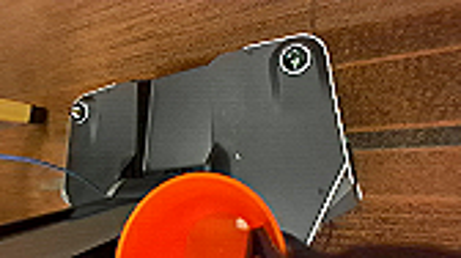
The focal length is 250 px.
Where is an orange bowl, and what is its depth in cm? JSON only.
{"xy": [196, 220], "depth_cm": 17.2}
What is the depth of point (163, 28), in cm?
91.3
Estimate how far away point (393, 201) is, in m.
0.596
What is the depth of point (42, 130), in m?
1.104
